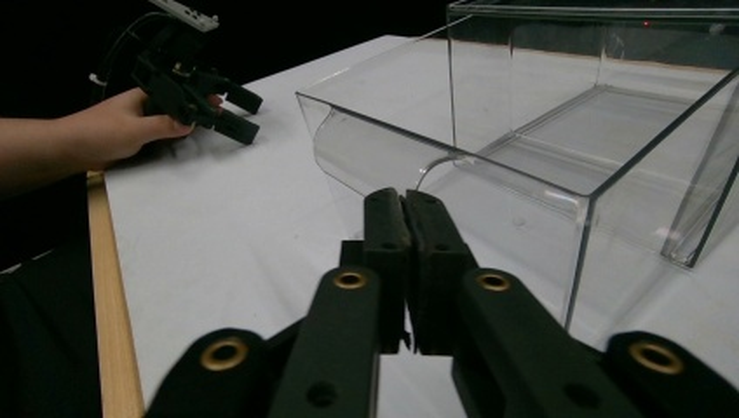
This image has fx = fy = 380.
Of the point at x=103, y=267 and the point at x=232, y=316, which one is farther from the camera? the point at x=103, y=267
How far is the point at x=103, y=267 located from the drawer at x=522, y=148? 33.3 cm
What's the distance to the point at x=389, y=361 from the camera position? 17.2 cm
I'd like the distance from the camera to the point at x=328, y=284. 7.2 cm
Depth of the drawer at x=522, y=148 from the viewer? 29.4 cm
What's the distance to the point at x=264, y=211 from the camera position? 29.1 cm
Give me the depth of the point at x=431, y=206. 9.8 cm
